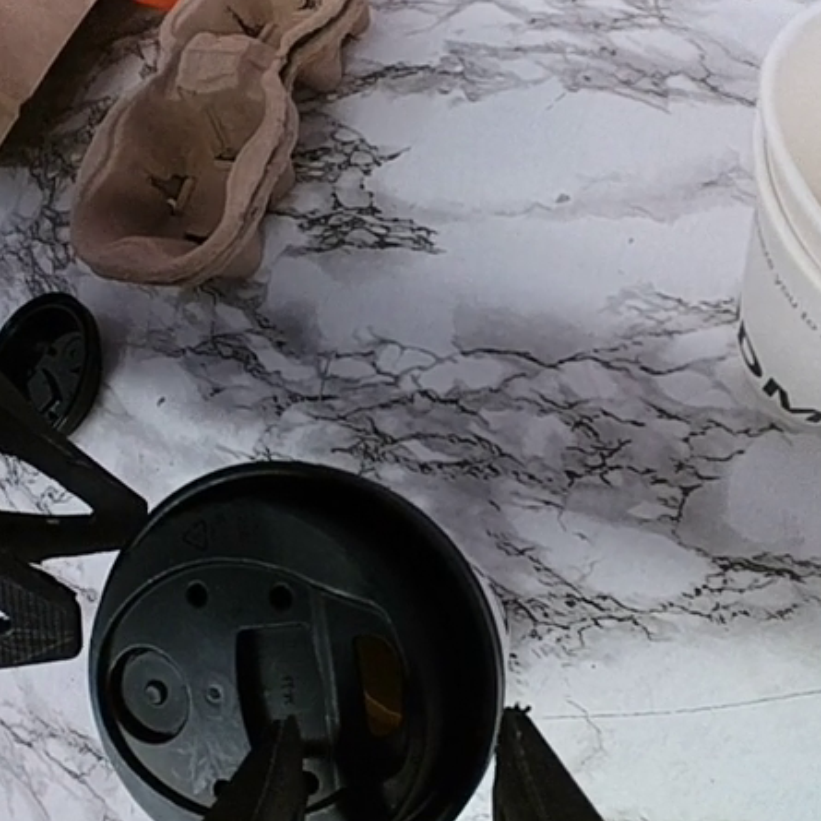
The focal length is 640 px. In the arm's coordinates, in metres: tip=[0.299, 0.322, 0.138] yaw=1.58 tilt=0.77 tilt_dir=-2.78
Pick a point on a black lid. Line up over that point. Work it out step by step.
Black lid: at (47, 349)
Spot straight below the gripper: (406, 741)
Offset right in the picture ≈ -0.244 m
Offset up in the picture ≈ 0.152 m
Picture right, in the arm's axes = (cos(yaw), sin(yaw)) = (cos(1.58), sin(1.58)) = (-0.009, 1.000)
Picture up, in the arm's axes = (-sin(yaw), cos(yaw)) = (-1.000, -0.009)
Move = offset right * picture right + offset up * picture up = -0.244 * (-0.009, 1.000) + 0.152 * (-1.000, -0.009) = (-0.150, -0.245) m
Target = tip + move = (0.299, 0.322) + (-0.150, -0.245) = (0.149, 0.077) m
Length of the move = sqrt((-0.150)^2 + (-0.245)^2) = 0.287 m
Lined up before the move (within 0.02 m)? 0.287 >= 0.02, so no
